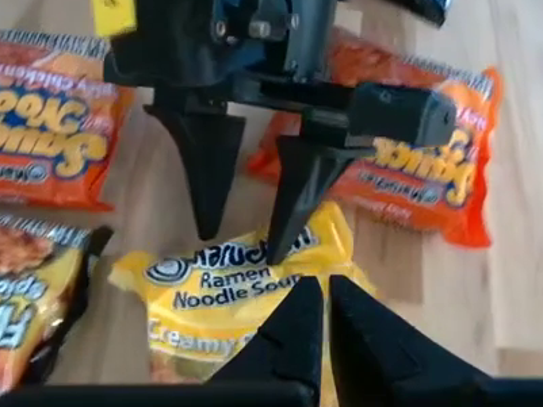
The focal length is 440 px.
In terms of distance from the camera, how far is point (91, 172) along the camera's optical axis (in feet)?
0.808

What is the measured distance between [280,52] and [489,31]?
0.248 m

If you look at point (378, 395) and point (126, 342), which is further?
point (126, 342)

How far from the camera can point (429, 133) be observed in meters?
0.161

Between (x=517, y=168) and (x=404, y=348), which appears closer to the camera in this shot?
(x=404, y=348)

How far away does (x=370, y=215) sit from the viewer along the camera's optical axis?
280mm

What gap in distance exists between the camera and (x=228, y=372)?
61 millimetres

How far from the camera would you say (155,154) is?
0.286 meters

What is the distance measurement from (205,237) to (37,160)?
9.9 cm

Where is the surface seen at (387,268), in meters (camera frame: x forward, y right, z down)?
(0.266, 0.072, 0.040)

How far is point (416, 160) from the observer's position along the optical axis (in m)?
0.260

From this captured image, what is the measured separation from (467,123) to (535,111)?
9.6cm

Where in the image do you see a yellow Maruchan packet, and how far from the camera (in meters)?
(237, 299), 0.218 meters

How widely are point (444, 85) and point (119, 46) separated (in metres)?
0.196

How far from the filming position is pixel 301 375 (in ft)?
0.194

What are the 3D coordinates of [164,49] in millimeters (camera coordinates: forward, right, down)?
(157, -37, -54)

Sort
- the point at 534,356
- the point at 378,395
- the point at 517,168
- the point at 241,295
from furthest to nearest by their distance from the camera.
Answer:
the point at 517,168, the point at 534,356, the point at 241,295, the point at 378,395

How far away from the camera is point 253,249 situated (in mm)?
235
